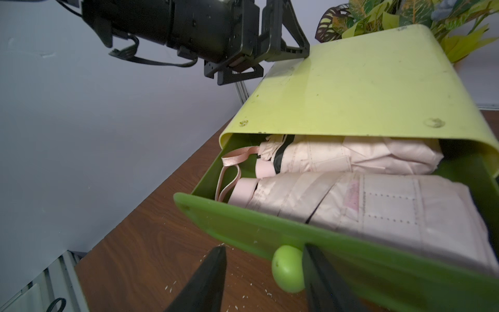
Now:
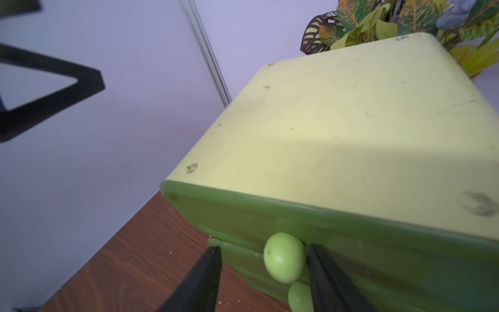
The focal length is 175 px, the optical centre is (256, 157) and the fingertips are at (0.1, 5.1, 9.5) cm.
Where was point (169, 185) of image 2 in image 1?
[227, 135]
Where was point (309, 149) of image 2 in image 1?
[332, 106]
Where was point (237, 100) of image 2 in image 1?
[268, 78]
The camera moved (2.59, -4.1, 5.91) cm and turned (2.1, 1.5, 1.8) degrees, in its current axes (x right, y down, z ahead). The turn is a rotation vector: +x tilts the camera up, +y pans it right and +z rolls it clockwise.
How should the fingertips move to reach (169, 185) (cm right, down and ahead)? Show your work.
Match in image 1: (227, 135)
Lens distortion: small
With the camera's turn undone = (227, 135) rotated by (-2.1, -1.5, -1.8) degrees = (222, 142)
Disparity in x = 222 - 169 = 53 px
Pixels from centre = 222 - 256 = -34 px
Depth = (focal length × move right - pixels from centre × move ahead) / disparity = (175 × 2.59 - (-34) × 5.91) / 53 = (453.25 - (-200.94)) / 53 = 654.19 / 53 = 12.3 cm
Right of the camera = (x - centre x) × depth / focal length = (169 - 256) × 12.3 / 175 = -6.1 cm
Down from the camera = (y - centre y) × depth / focal length = (185 - 157) × 12.3 / 175 = 2.0 cm
Offset = (right, down, depth) - fingertips = (-6.1, 2.0, 12.3) - (0.1, 5.1, 9.5) = (-6.2, -3.1, 2.8) cm
Would closing now pinch that exact spot? no
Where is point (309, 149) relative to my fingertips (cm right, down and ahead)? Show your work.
Match in image 1: (332, 106)
Lens distortion: small, but non-square pixels can throw off triangulation
Depth ≈ 10.5 cm
Right of the camera = (x - centre x) × depth / focal length = (309 - 256) × 10.5 / 175 = 3.2 cm
Down from the camera = (y - centre y) × depth / focal length = (149 - 157) × 10.5 / 175 = -0.5 cm
Offset = (right, down, depth) - fingertips = (3.2, -0.5, 10.5) - (0.1, 5.1, 9.5) = (3.1, -5.6, 1.0) cm
Would closing now pinch that exact spot? no
